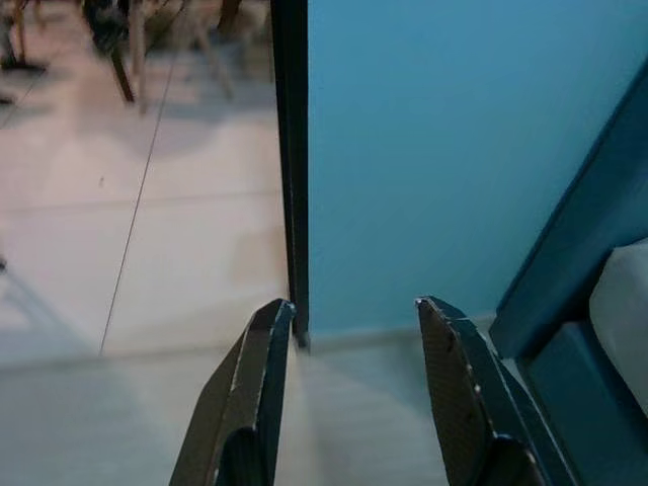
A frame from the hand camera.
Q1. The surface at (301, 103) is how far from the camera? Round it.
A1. 0.47 m

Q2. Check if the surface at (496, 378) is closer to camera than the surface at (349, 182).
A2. yes

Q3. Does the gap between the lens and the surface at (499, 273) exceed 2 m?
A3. no

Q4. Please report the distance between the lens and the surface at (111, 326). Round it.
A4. 0.93 m

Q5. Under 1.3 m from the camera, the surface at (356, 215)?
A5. yes

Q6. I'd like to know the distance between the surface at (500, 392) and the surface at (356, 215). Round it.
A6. 0.55 m

